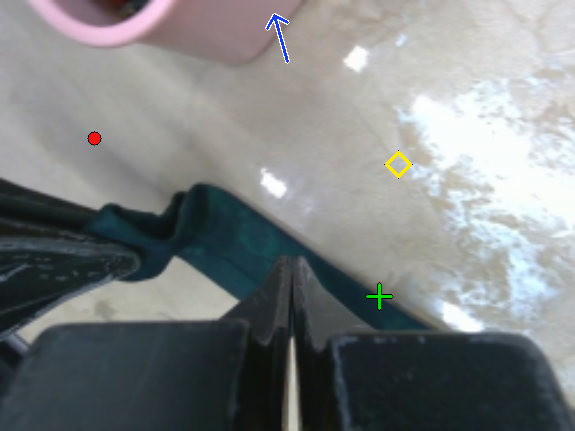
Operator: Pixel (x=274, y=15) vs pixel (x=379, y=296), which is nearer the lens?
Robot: Pixel (x=274, y=15)
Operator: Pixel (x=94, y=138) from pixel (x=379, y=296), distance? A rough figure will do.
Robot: About 18 cm
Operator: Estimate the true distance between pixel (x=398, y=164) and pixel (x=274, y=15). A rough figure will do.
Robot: About 8 cm
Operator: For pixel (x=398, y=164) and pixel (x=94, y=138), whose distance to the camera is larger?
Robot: Pixel (x=94, y=138)
